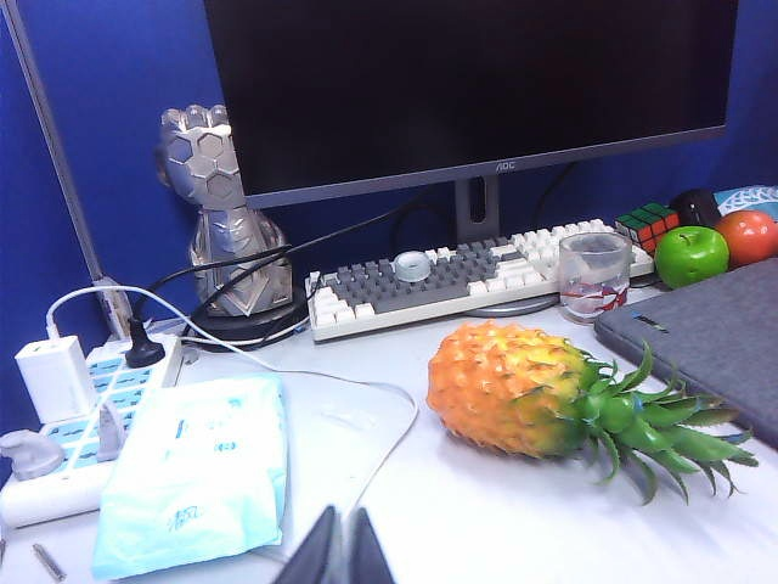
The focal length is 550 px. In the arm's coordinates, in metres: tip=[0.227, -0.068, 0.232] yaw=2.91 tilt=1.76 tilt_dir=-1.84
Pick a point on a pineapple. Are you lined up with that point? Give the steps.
Pineapple: pixel (514, 389)
Spot straight below the gripper: below the picture
Gap right in the picture ≈ 0.071 m
Gap up in the picture ≈ 0.274 m
Picture right, in the arm's axes = (cos(yaw), sin(yaw)) = (cos(2.91), sin(2.91)) = (-0.973, 0.230)
Picture up, in the arm's axes = (-sin(yaw), cos(yaw)) = (-0.230, -0.973)
Move = gap right × picture right + gap up × picture up = 0.071 × (-0.973, 0.230) + 0.274 × (-0.230, -0.973) = (-0.132, -0.250) m
New position = tip + move = (0.227, -0.068) + (-0.132, -0.250) = (0.095, -0.318) m
Length of the move = √((-0.132)² + (-0.250)²) = 0.283 m
Lined up (within 0.02 m)? 0.283 ≥ 0.02, so no
